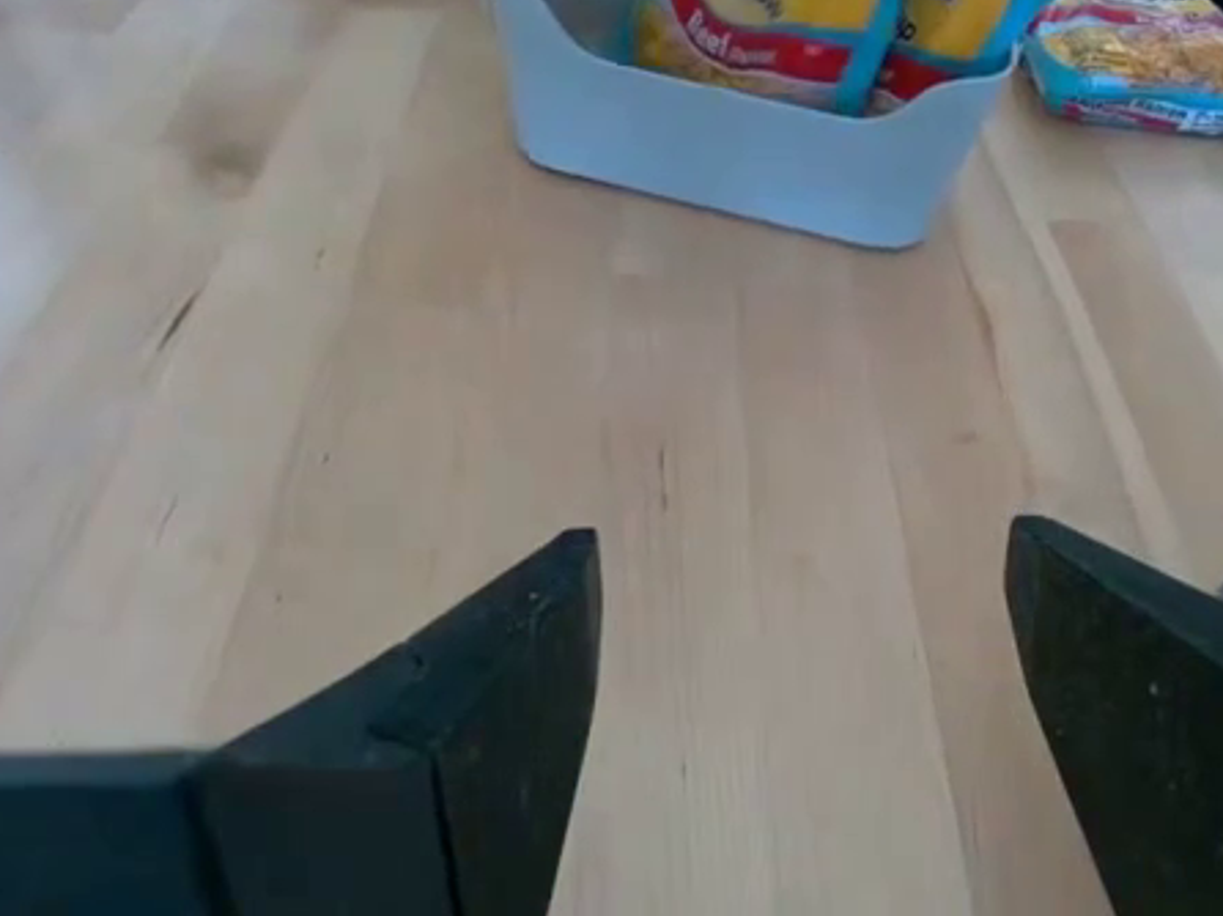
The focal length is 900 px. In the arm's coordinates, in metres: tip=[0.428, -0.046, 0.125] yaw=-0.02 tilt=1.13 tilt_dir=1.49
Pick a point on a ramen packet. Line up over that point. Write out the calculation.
Ramen packet: pixel (769, 6)
Spot straight below the gripper: (682, 902)
Offset right in the picture ≈ 0.018 m
Offset up in the picture ≈ 0.281 m
Picture right, in the arm's axes = (cos(yaw), sin(yaw)) = (cos(-0.02), sin(-0.02)) = (1.000, -0.020)
Picture up, in the arm's axes = (-sin(yaw), cos(yaw)) = (0.020, 1.000)
Move = offset right × picture right + offset up × picture up = 0.018 × (1.000, -0.020) + 0.281 × (0.020, 1.000) = (0.024, 0.281) m
Goal = tip + move = (0.428, -0.046) + (0.024, 0.281) = (0.452, 0.235) m
Length of the move = √(0.024² + 0.281²) = 0.282 m
Lined up to begin with (within 0.02 m)? 0.282 ≥ 0.02, so no
